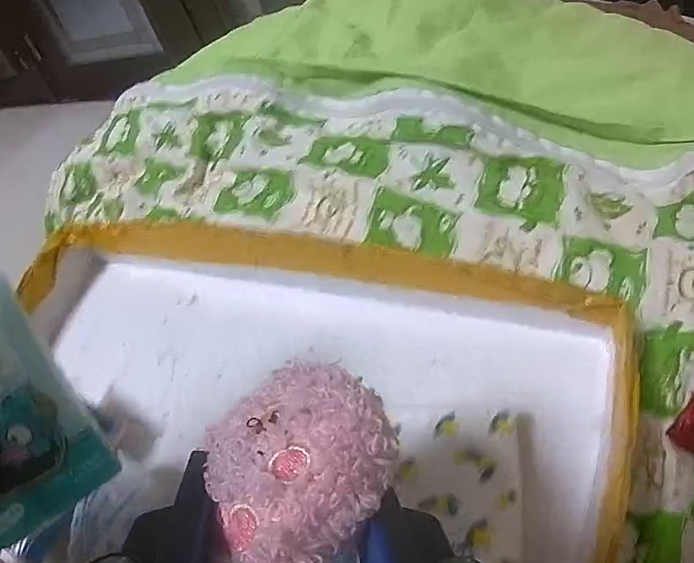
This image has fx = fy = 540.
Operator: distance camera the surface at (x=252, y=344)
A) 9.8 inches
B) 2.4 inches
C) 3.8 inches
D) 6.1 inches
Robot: A
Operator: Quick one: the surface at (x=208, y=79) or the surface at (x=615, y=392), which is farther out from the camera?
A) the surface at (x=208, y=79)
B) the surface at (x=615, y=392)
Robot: A
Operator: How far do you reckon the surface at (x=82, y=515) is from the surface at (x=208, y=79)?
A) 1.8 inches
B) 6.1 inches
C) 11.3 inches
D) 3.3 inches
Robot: C
